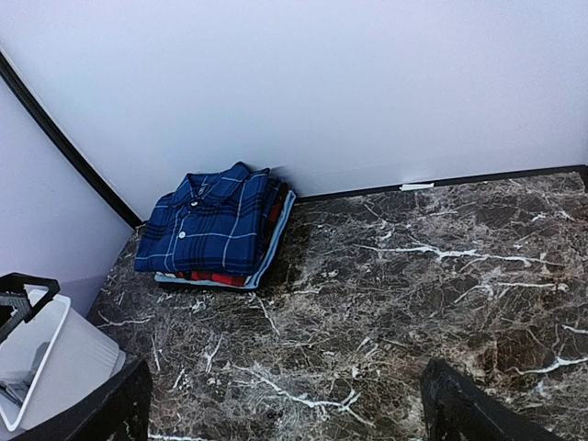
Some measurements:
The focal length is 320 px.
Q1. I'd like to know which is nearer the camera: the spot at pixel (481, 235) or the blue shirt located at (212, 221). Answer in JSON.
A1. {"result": "spot at pixel (481, 235)"}

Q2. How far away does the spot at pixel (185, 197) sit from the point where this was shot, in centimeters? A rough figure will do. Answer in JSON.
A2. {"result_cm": 60}

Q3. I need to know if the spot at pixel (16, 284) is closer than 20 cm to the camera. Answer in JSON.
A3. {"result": false}

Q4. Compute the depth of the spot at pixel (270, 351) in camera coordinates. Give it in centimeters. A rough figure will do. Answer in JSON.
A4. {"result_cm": 44}

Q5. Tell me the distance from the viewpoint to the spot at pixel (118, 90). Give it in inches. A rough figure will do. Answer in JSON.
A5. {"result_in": 22}

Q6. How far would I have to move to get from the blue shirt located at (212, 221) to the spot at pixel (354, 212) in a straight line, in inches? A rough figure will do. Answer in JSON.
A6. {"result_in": 10}

